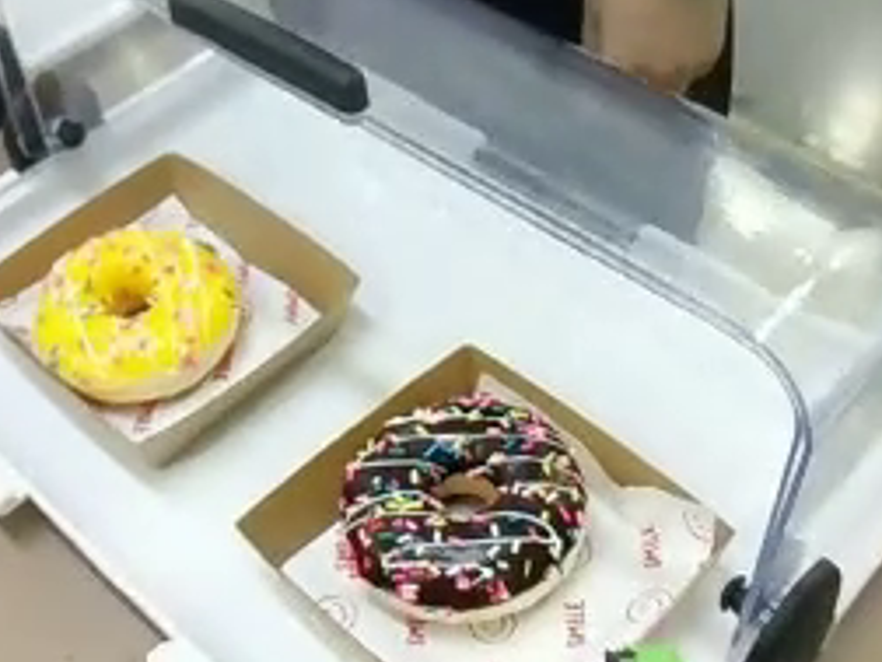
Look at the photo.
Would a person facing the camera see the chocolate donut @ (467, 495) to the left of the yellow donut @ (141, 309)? yes
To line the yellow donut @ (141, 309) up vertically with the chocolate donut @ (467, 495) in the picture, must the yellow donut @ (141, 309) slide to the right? yes
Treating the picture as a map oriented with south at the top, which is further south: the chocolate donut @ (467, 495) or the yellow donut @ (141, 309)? the yellow donut
